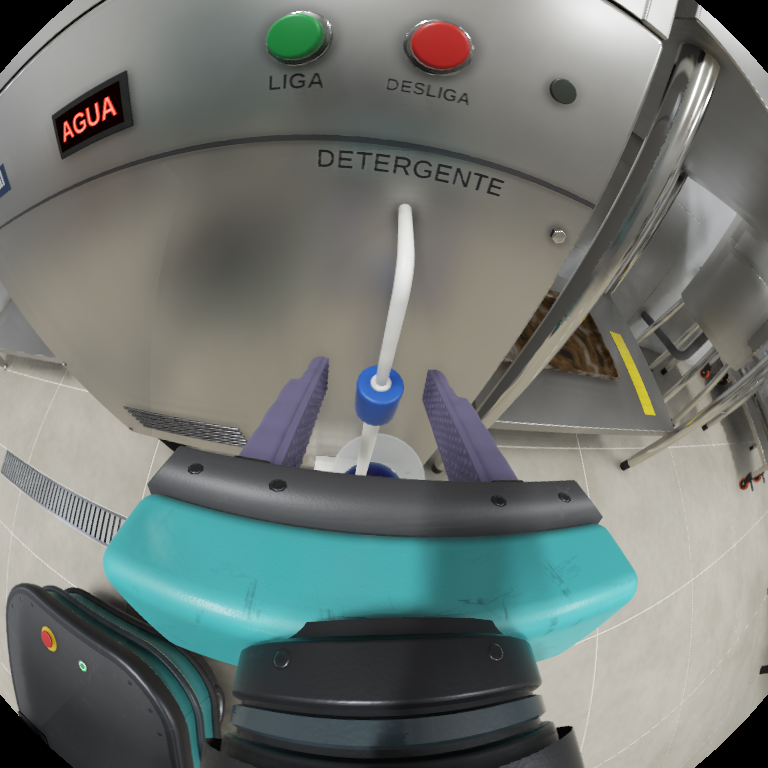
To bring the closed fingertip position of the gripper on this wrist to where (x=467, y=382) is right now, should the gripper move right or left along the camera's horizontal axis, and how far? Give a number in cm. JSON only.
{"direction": "right", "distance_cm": 8.3}

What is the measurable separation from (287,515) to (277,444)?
0.146 ft

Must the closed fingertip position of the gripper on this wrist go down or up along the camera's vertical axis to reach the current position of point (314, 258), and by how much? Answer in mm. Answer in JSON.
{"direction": "up", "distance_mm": 74}

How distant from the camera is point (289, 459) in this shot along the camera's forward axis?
0.10m

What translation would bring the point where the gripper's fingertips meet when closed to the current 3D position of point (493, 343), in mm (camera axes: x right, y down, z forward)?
(92, -29, 17)

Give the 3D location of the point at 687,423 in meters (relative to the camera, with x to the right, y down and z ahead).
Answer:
(0.847, 0.110, 0.515)

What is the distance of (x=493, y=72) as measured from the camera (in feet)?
0.24

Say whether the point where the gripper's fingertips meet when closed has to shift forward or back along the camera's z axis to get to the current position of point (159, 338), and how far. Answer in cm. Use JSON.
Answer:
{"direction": "forward", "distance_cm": 2.4}

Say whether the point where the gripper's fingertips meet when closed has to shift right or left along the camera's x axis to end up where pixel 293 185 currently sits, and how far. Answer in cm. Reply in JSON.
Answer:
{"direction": "left", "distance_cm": 4.3}

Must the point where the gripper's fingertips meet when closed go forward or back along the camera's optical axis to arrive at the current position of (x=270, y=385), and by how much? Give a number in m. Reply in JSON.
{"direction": "forward", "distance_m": 0.085}

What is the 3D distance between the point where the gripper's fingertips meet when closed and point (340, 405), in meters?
0.12

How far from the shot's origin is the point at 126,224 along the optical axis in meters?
0.13

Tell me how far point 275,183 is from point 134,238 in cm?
12.0

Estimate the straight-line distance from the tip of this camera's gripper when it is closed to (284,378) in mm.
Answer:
118

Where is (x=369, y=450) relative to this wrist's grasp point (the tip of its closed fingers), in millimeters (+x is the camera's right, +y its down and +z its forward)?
(-7, 60, 40)

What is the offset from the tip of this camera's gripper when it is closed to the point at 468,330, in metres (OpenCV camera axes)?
(0.069, -0.037, 0.007)

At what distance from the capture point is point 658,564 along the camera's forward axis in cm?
56.7

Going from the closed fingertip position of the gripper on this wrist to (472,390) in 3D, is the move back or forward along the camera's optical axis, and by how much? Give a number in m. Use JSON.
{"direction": "forward", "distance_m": 0.075}

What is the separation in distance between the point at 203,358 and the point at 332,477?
0.825ft

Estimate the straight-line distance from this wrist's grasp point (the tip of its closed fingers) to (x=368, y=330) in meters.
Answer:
0.04
